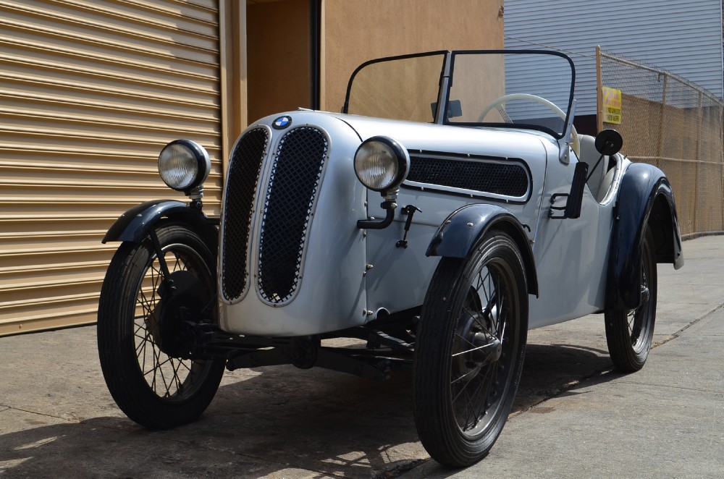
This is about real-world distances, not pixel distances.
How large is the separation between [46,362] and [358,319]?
2.67 meters

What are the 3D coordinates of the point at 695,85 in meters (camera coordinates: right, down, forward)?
(6.35, -2.93, 15.58)

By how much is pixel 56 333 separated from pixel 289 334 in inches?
141

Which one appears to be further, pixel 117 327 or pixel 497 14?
pixel 497 14

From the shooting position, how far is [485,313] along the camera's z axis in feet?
11.3

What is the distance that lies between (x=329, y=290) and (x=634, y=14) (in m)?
25.0

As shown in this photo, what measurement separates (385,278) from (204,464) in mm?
1035

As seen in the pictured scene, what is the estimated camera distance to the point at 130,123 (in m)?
6.92

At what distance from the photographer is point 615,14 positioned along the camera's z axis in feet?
85.0

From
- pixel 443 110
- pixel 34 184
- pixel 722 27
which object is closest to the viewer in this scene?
pixel 443 110

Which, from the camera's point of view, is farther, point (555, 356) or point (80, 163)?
point (80, 163)

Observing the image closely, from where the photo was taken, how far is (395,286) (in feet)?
11.5

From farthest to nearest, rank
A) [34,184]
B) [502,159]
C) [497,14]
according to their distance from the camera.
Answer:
[497,14], [34,184], [502,159]

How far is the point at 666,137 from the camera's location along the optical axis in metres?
14.4

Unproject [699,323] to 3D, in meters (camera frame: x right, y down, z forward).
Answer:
(2.68, 0.66, 6.49)

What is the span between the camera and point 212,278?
13.1 feet

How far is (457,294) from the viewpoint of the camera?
3051 millimetres

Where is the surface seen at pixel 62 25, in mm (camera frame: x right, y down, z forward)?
(-2332, -1666, 6371)

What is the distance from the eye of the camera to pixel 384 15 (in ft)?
33.3

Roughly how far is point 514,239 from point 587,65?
23.6 metres

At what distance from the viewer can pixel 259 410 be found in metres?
4.04

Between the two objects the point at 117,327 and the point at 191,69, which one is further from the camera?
the point at 191,69

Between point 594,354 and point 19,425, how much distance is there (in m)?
3.58
